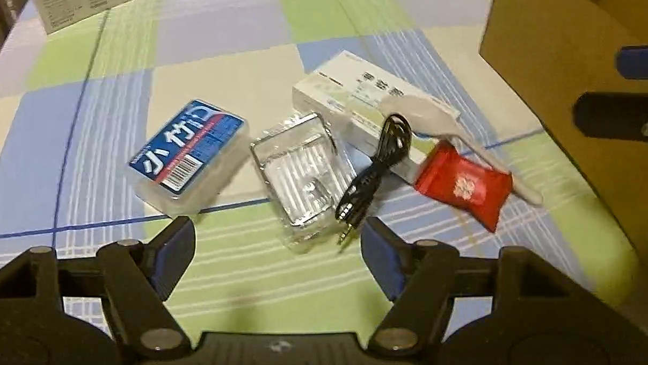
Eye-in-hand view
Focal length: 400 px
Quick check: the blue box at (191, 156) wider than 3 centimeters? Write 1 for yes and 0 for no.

1

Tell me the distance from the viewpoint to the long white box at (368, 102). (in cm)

30.2 centimeters

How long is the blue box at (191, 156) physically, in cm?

8.7 centimeters

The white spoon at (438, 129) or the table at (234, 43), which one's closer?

The white spoon

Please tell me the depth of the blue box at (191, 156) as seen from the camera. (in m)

0.259 meters

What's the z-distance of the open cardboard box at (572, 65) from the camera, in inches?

10.3 inches

